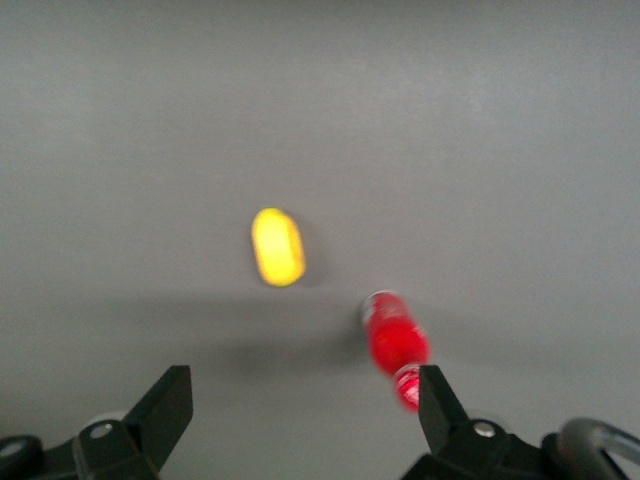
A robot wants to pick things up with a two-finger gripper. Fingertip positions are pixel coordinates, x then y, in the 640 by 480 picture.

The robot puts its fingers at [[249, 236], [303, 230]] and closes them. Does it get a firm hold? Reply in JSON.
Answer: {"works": true}

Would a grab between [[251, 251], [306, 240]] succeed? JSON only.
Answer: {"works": true}

